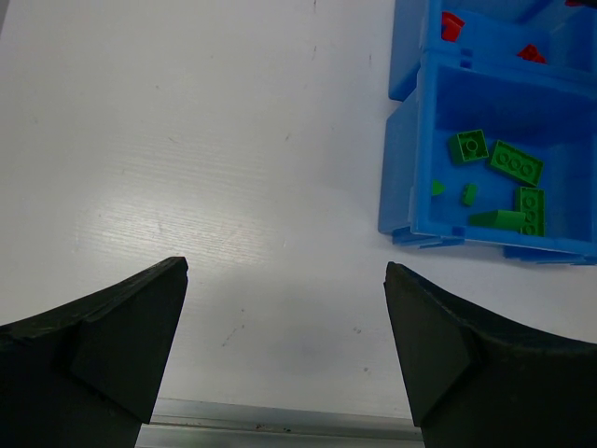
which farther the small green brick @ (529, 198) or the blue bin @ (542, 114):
small green brick
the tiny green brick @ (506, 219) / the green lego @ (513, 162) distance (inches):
4
